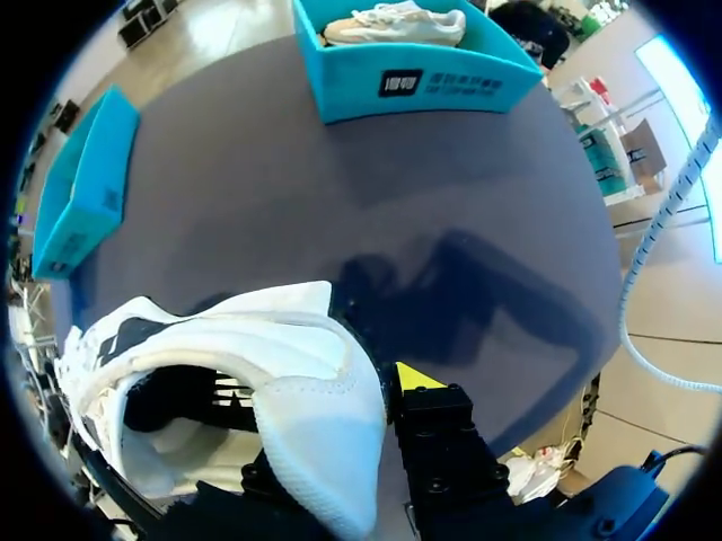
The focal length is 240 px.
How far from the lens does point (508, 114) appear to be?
34.6cm

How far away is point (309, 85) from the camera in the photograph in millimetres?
289

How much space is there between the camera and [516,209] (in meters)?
0.333

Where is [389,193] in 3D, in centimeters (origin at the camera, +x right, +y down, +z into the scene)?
(1.7, -11.1, 30.1)

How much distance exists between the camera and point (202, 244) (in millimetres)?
260

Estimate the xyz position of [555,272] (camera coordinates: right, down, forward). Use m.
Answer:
(0.325, -0.009, 0.343)

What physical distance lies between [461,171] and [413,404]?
13.30 inches

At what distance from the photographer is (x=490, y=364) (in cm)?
31.4

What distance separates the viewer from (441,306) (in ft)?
1.002

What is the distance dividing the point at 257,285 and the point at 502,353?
36.3cm

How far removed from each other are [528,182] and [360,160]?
0.301 m

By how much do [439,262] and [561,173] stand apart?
38.2cm

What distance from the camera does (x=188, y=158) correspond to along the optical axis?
10.05 inches

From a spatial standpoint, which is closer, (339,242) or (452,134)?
(339,242)

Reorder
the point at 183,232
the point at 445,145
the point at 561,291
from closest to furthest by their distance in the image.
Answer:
the point at 183,232 < the point at 445,145 < the point at 561,291

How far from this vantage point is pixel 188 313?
9.93 inches

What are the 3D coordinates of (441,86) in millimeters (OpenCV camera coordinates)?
(94, -277, 252)

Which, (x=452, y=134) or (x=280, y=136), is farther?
(x=452, y=134)

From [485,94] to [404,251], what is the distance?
310mm

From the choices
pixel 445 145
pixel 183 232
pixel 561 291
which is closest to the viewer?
pixel 183 232

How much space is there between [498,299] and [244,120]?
48.3cm

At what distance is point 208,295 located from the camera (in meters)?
0.259

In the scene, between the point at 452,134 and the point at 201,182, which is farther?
the point at 452,134
